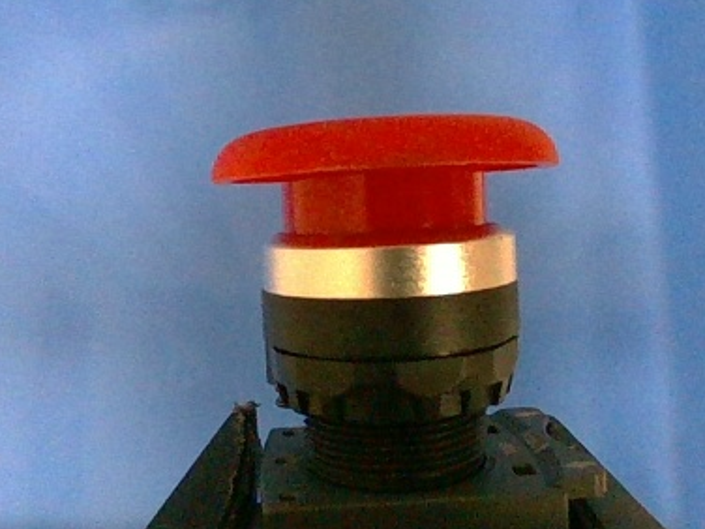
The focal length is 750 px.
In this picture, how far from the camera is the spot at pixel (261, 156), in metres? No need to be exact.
Approximately 0.08 metres
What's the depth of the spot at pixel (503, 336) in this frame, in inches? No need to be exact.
Approximately 3 inches
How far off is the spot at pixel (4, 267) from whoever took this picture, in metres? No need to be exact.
Approximately 0.20 metres
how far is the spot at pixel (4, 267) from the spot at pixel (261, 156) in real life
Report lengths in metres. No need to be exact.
Approximately 0.15 metres
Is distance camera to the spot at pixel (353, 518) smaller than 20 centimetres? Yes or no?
Yes
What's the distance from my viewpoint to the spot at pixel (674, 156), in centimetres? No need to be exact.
Approximately 21 centimetres
